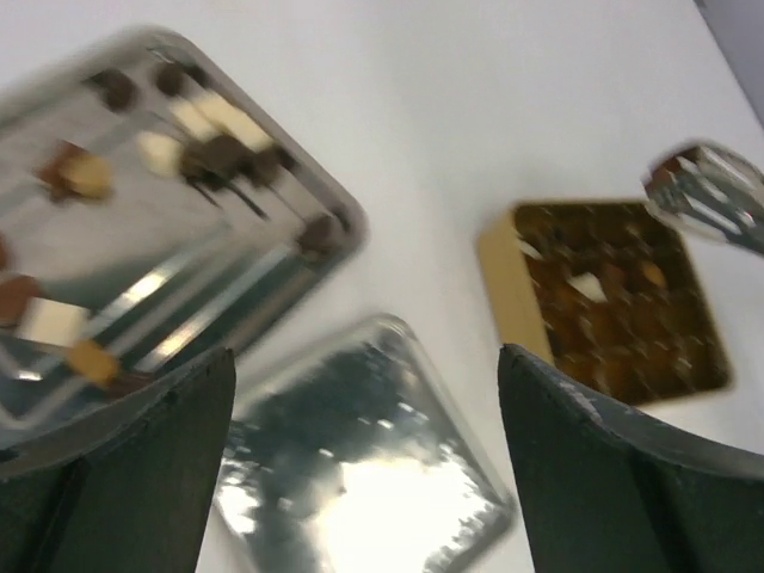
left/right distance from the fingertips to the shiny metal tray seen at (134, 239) It's 16.8 centimeters to the left.
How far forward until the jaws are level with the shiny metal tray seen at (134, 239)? 18.5 centimeters or so.
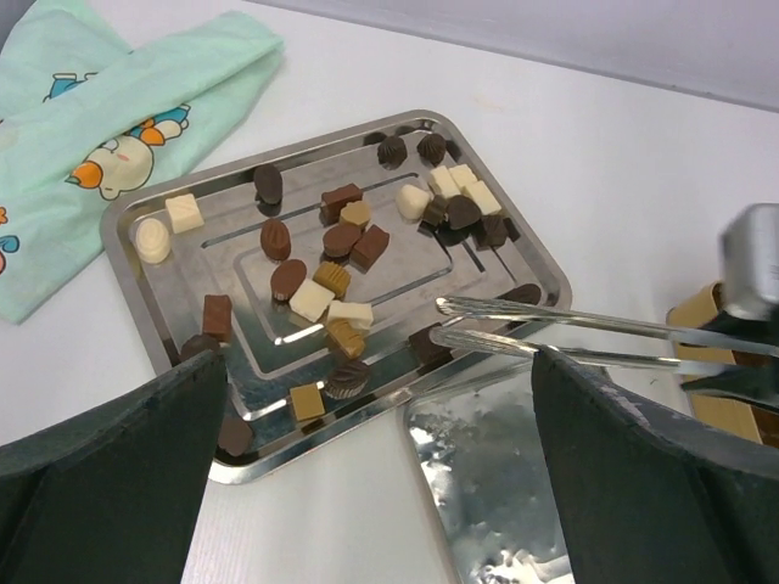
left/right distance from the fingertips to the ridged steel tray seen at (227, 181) It's 13.5 centimeters to the left.
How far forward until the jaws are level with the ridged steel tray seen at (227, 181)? 29.3 centimeters or so.
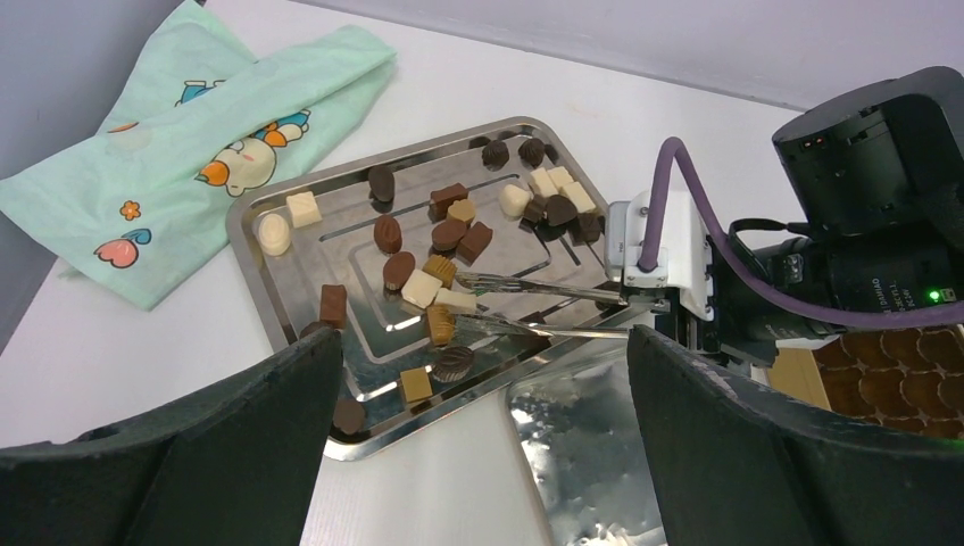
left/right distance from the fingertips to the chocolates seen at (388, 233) It's 8.8 centimeters to the left.
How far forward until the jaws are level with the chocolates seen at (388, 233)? 23.1 centimeters or so.
